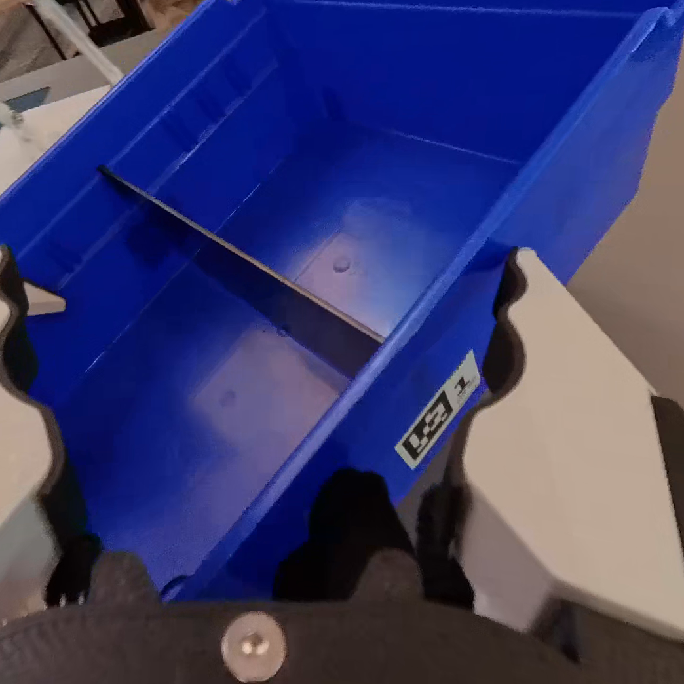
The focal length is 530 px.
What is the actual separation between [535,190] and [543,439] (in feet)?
0.27

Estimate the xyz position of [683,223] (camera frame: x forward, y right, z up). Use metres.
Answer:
(0.301, 0.173, 0.066)

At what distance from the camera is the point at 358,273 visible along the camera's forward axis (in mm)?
258

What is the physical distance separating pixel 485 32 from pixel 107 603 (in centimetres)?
24.1

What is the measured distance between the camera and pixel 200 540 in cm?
21.6

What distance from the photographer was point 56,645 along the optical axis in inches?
1.94

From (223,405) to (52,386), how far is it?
0.10 metres

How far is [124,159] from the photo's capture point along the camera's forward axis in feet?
0.83

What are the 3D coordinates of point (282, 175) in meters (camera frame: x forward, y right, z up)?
(0.314, -0.039, 0.105)

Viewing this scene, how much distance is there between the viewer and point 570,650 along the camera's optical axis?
0.210 ft

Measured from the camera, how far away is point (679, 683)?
6.1 cm

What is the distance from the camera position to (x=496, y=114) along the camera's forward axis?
0.809 feet

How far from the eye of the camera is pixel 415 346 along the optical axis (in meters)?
0.13

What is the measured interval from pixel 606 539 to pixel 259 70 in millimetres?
296

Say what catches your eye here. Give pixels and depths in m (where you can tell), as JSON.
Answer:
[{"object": "blue plastic bin", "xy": [415, 60], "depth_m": 0.250}, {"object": "black divider", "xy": [299, 299]}, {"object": "white stand", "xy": [14, 156], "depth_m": 0.507}]
